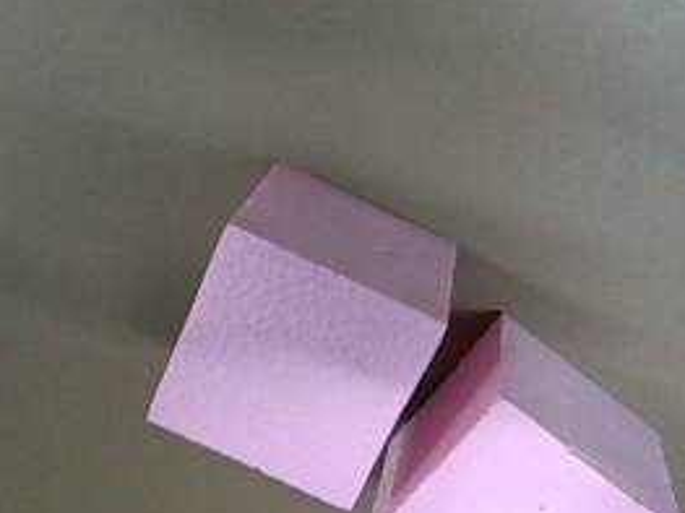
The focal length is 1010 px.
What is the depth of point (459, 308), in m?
0.31
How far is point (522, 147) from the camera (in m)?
0.29
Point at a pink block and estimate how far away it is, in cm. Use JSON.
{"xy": [524, 498], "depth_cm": 25.8}
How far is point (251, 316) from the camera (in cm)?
24.9
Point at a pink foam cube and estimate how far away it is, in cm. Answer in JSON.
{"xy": [316, 326], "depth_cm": 24.8}
